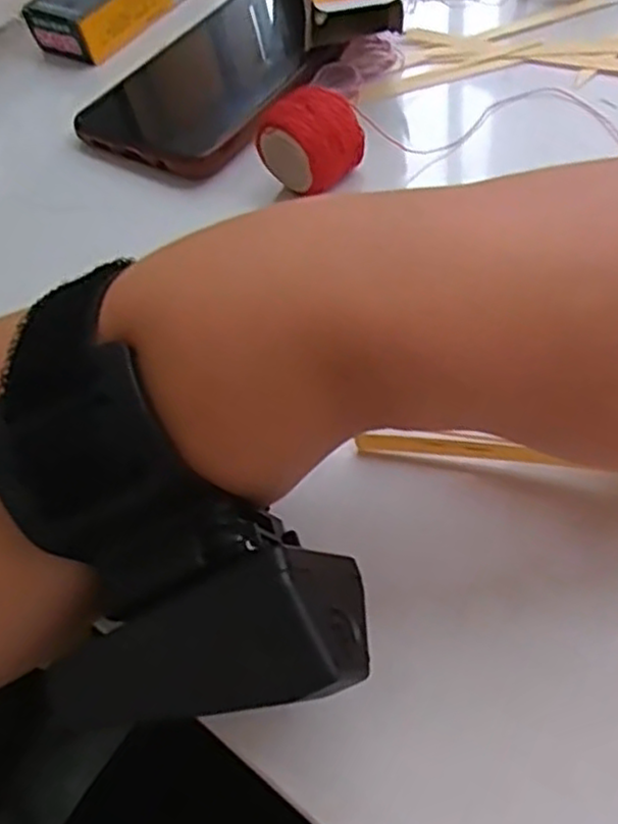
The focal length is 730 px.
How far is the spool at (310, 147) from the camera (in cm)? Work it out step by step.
Edge pixels: (270, 173), (352, 106)
True size ≈ 4.2 cm
Apparent size = sqrt((352 - 270)^2 + (173 - 106)^2) = 106 px
Depth = focal length * true size / apparent size = 730 * 4.2 / 106 = 28.9 cm
